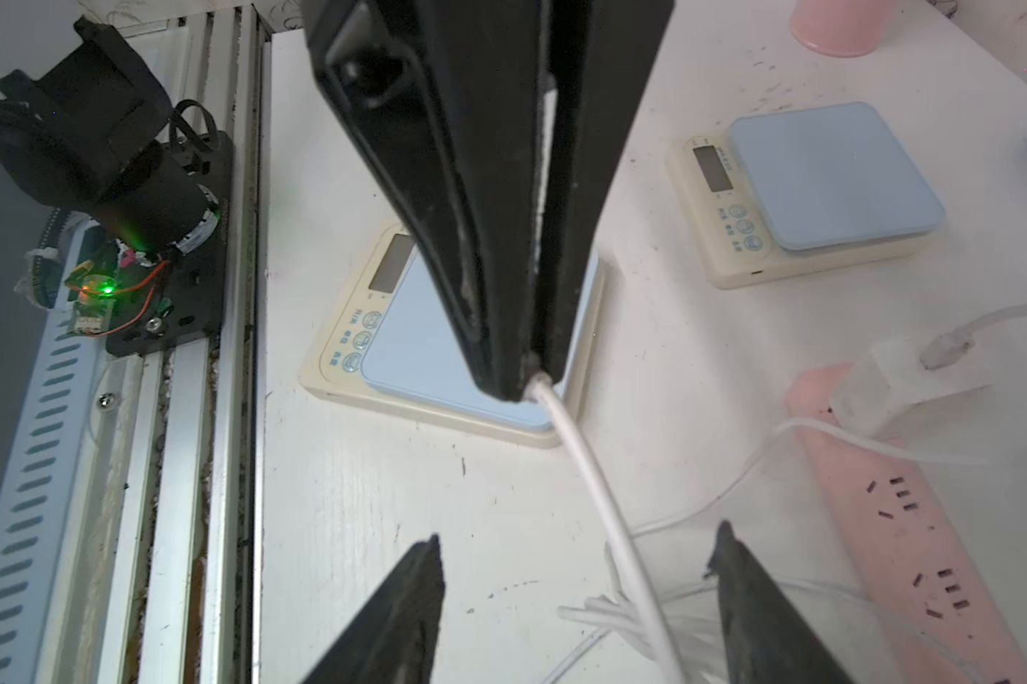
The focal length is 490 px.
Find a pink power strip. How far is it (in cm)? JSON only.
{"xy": [922, 578], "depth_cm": 23.9}
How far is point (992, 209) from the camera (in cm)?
39.4
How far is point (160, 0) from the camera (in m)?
0.532
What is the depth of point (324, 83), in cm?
10.1
